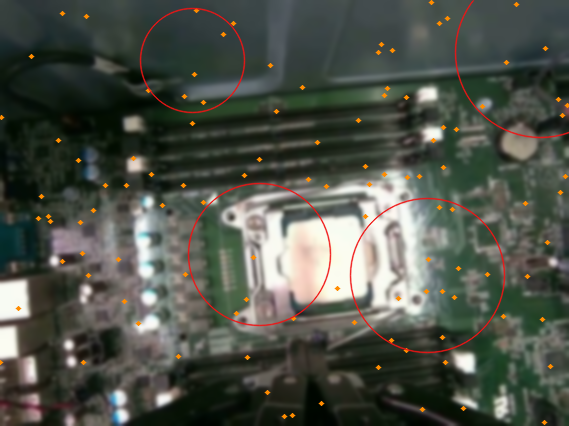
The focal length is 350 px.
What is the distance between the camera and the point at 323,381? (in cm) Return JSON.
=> {"value_cm": 10.9}
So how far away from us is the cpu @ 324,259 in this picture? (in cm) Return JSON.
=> {"value_cm": 18.4}
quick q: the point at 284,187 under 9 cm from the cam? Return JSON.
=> {"value": false}
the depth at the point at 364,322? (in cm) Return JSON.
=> {"value_cm": 18.9}
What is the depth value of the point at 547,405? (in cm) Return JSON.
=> {"value_cm": 18.9}
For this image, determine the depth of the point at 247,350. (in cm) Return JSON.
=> {"value_cm": 18.8}
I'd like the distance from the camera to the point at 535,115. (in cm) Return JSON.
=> {"value_cm": 20.0}
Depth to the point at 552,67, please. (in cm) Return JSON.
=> {"value_cm": 18.1}
